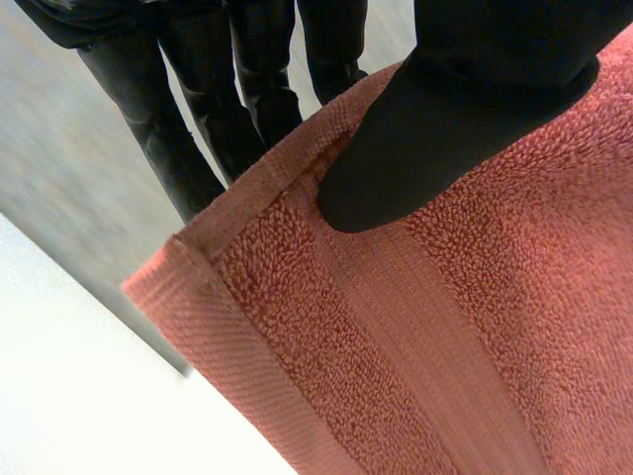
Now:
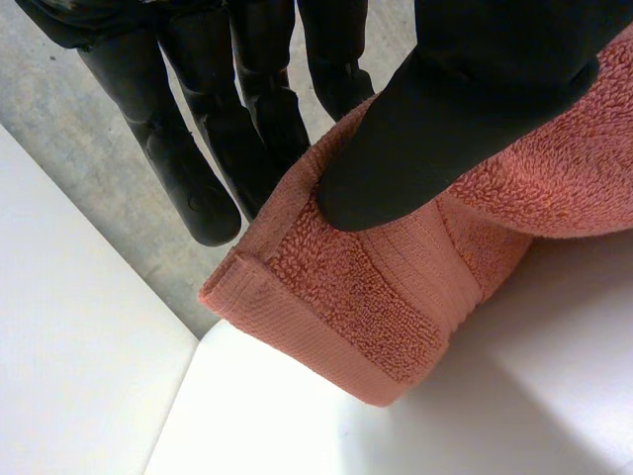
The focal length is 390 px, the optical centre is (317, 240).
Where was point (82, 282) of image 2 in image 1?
[88, 344]
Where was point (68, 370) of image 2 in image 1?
[100, 426]
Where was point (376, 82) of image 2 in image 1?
hidden
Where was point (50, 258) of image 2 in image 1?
[60, 328]
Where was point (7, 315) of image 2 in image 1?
[46, 388]
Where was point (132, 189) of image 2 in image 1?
[116, 251]
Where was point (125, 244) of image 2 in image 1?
[111, 299]
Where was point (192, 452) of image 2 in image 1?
out of view
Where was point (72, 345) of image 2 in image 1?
[97, 404]
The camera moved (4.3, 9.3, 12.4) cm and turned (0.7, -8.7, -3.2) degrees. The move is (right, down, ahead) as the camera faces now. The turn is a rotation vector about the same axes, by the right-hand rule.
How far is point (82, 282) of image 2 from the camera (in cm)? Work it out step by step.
Match in image 1: (88, 344)
Lens distortion: small
With the camera's turn undone = (88, 344) rotated by (-0.7, 8.7, 3.2) degrees = (156, 331)
Parallax in x = 156 − 82 = 74 px
Pixels from centre = 156 − 317 = -161 px
Depth = (focal length × move right − pixels from centre × move ahead) ÷ parallax = (390 × 4.3 − (-161) × 12.4) ÷ 74 = (1677 − (-1996.4)) ÷ 74 = 3673.4 ÷ 74 = 49.6 cm
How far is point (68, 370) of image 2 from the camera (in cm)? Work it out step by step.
Match in image 1: (100, 426)
Lens distortion: small
With the camera's turn undone = (100, 426) rotated by (-0.7, 8.7, 3.2) degrees = (162, 409)
Parallax in x = 162 − 68 = 94 px
Pixels from centre = 162 − 317 = -155 px
Depth = (focal length × move right − pixels from centre × move ahead) ÷ parallax = (390 × 4.3 − (-155) × 12.4) ÷ 94 = (1677 − (-1922)) ÷ 94 = 3599 ÷ 94 = 38.3 cm
